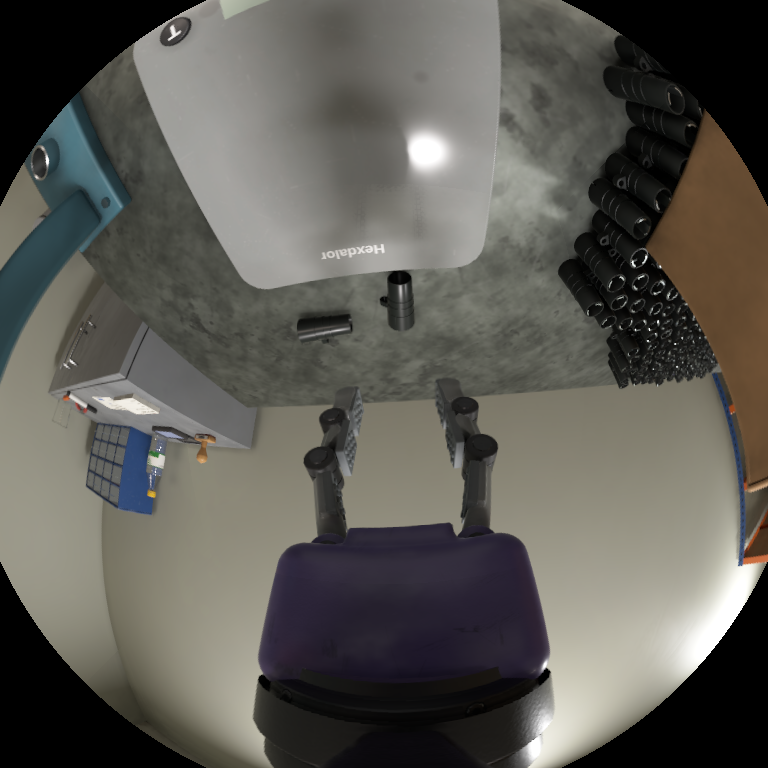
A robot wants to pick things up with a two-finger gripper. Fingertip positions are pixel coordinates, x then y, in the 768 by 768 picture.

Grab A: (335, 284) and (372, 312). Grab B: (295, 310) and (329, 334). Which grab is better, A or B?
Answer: B

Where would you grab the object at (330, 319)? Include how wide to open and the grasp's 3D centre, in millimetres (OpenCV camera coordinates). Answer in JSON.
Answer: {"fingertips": [[295, 328], [362, 320]], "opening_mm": 65, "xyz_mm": [-52, -55, 225]}

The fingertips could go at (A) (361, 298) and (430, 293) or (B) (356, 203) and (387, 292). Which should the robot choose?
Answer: A

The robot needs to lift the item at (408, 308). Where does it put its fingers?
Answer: [[366, 299], [426, 295]]

